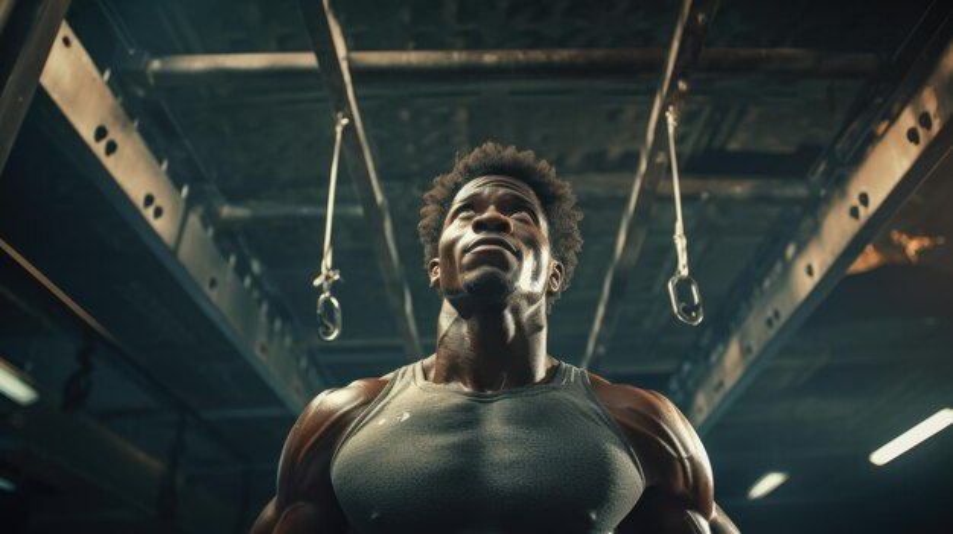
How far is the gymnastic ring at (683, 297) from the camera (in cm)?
240.6
